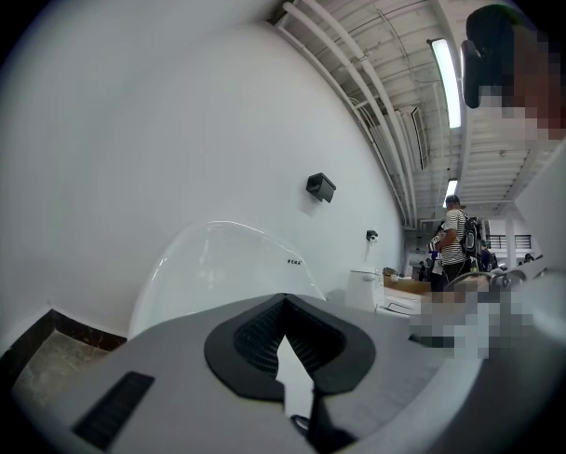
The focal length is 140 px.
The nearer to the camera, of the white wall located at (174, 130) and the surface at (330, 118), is the white wall located at (174, 130).
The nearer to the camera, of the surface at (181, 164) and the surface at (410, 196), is the surface at (181, 164).
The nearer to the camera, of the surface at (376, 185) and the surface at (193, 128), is the surface at (193, 128).
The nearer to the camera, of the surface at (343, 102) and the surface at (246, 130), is the surface at (246, 130).
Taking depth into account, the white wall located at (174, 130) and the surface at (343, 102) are 78.8 in apart.
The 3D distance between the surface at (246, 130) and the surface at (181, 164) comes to 14.2 in.
